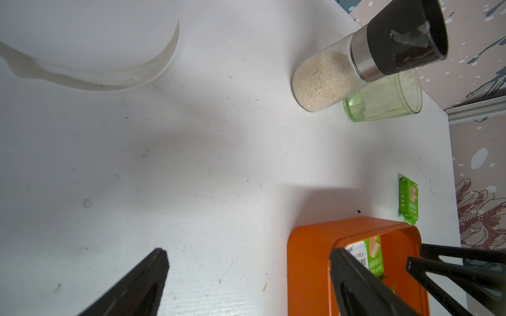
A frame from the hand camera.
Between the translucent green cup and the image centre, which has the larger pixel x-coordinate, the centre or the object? the object
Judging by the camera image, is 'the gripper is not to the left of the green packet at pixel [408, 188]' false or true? false
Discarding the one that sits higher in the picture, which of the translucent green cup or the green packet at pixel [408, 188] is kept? the green packet
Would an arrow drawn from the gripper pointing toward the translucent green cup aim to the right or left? right
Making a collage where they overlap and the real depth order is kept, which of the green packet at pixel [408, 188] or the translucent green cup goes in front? the translucent green cup
